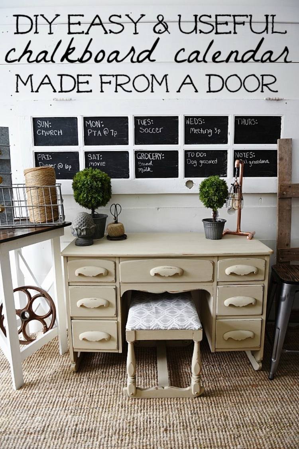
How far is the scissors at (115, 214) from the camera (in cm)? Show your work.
Edge pixels: (115, 203), (115, 223)
Actual span across the view: about 15.4 cm
Span in the image = 223 - 203 = 20 px
Focal length: about 290 px
Depth = focal length * actual span / span in the image = 290 * 15.4 / 20 = 223.3 cm
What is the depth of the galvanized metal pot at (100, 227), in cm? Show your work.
Edge pixels: (98, 213), (99, 239)
Actual span across the view: about 17.7 cm
Span in the image = sqrt((99 - 98)^2 + (239 - 213)^2) = 26 px
Depth = focal length * actual span / span in the image = 290 * 17.7 / 26 = 197.4 cm
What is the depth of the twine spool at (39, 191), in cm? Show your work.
Edge pixels: (38, 167), (44, 223)
Actual span across the view: about 35.1 cm
Span in the image = sqrt((44 - 38)^2 + (223 - 167)^2) = 56 px
Depth = focal length * actual span / span in the image = 290 * 35.1 / 56 = 181.8 cm
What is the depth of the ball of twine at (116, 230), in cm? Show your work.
Edge pixels: (106, 229), (124, 229)
Actual span across the view: about 12.0 cm
Span in the image = 124 - 106 = 18 px
Depth = focal length * actual span / span in the image = 290 * 12.0 / 18 = 193.3 cm
